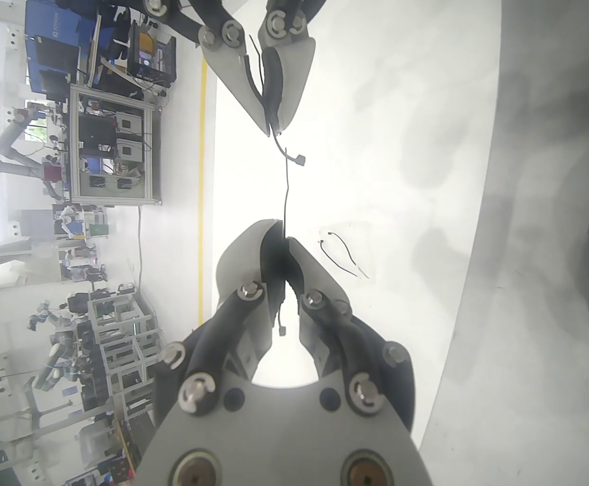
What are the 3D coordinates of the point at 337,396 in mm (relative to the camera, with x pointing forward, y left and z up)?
(63, -12, -43)

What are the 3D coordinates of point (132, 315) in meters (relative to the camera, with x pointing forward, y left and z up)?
(3.534, 2.661, -1.195)

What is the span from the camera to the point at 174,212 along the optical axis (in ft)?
8.760

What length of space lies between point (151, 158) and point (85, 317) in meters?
3.028

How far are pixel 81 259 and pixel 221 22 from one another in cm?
699.9

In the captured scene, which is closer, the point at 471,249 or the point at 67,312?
the point at 471,249

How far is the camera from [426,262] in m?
0.285

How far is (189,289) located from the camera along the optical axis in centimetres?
251.2

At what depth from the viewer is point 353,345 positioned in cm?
7.4

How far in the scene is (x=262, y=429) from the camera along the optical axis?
0.185 ft

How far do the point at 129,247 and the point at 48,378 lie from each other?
250.6cm

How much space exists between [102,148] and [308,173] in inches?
136.75

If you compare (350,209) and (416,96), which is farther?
(350,209)

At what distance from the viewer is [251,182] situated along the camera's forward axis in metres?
0.515

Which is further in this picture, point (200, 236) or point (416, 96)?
point (200, 236)

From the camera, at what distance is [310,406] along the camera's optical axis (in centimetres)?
6.0

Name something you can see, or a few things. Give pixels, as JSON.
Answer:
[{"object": "black zip tie", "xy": [286, 196]}]

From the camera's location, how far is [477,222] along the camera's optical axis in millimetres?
247
